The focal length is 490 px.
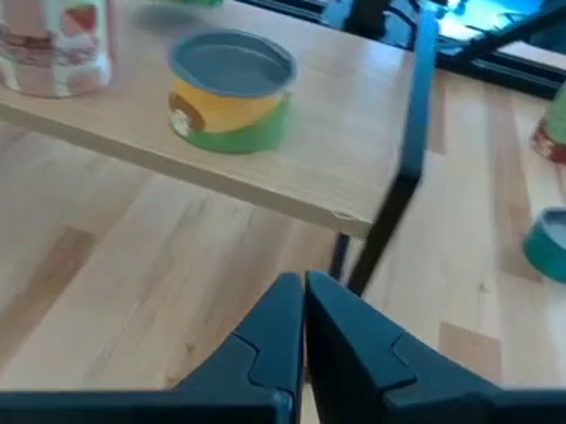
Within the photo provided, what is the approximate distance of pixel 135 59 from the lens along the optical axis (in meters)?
0.28

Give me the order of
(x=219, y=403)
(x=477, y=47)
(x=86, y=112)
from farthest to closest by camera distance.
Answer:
(x=477, y=47) > (x=86, y=112) > (x=219, y=403)

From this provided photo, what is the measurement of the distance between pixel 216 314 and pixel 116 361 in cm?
7.3

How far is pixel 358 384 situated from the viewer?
0.07 m

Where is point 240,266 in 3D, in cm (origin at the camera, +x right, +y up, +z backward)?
(-3.3, -4.2, -37.7)

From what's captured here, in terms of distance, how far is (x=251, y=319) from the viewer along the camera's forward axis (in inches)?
3.21

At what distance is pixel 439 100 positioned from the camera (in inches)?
24.87

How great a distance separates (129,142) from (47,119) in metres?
0.04

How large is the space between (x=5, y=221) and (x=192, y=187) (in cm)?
15.0

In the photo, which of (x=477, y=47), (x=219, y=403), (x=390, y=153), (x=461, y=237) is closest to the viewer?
(x=219, y=403)

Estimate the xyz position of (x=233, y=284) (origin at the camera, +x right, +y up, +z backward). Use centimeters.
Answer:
(-3.7, -5.4, -36.3)

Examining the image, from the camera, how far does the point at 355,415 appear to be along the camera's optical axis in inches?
2.78

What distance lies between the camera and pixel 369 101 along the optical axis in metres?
0.30

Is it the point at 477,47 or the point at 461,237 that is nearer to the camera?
the point at 461,237

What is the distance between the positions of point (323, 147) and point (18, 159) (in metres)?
0.29

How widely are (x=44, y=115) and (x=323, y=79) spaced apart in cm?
16.6

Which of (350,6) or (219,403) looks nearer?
(219,403)

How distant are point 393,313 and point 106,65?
0.867ft

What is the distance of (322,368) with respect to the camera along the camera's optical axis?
0.09m

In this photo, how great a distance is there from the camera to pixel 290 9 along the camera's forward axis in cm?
72.7

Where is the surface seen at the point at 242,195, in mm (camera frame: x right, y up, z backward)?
(-20, 8, -233)

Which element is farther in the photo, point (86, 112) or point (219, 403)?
point (86, 112)

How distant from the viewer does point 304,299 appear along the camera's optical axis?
92 mm
